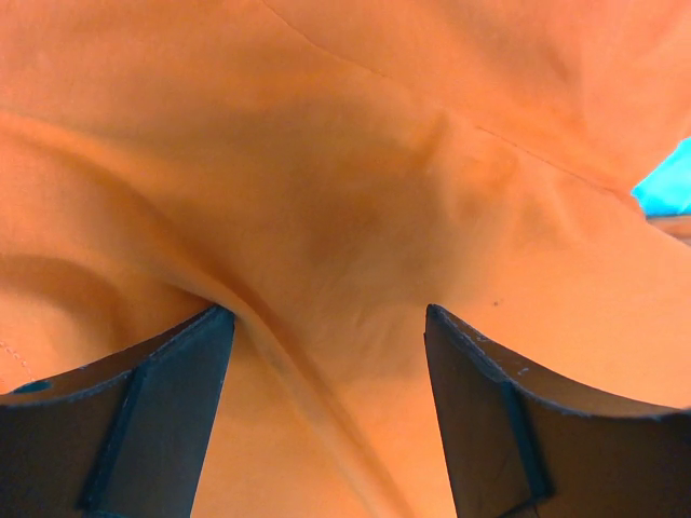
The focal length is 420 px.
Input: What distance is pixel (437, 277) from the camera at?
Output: 0.159 m.
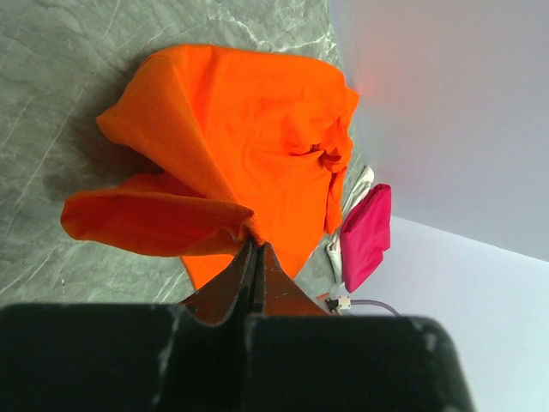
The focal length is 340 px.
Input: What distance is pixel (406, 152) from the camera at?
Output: 0.714 m.
